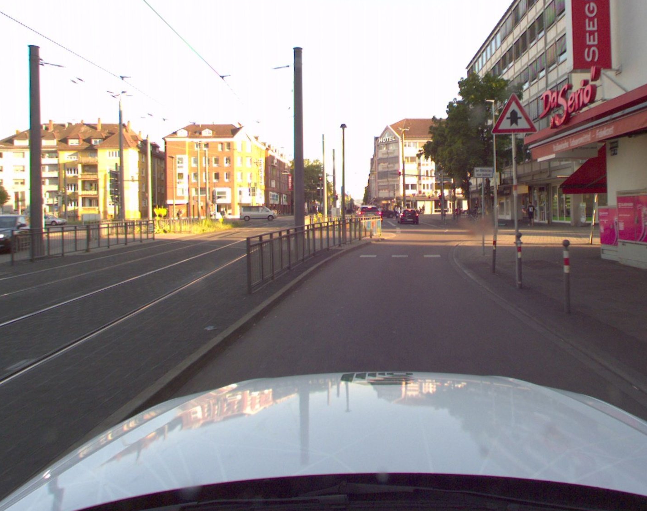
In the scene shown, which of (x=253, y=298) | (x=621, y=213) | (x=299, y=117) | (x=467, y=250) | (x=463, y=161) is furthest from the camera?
(x=463, y=161)

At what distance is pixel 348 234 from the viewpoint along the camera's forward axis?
16.9 metres

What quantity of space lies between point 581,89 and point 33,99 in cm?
1531

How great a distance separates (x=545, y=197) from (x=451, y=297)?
29004 millimetres

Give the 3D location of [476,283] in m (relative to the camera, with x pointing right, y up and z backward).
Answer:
(3.07, -0.54, -8.58)

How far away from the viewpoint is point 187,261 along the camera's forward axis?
1324 centimetres

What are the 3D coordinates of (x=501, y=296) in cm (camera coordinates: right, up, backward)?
(308, -70, -742)

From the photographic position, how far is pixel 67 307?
24.5 feet

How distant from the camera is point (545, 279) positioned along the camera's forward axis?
8.40 m

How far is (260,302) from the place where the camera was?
6987mm

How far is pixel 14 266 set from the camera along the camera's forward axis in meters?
13.1

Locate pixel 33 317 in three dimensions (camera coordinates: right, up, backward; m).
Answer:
(-4.02, -0.82, -6.88)

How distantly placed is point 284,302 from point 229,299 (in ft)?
2.83

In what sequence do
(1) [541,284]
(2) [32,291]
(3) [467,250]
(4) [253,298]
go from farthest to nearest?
(3) [467,250], (2) [32,291], (1) [541,284], (4) [253,298]

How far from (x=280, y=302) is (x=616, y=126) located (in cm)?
605

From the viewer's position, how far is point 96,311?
7048mm

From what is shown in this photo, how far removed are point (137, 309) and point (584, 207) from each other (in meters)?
28.5

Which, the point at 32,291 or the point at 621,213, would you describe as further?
the point at 621,213

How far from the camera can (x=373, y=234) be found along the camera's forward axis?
20.0 meters

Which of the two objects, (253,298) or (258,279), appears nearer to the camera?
(253,298)

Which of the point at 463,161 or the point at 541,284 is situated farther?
the point at 463,161

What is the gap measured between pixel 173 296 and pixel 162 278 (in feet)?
7.25

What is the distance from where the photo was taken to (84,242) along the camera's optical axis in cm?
1625
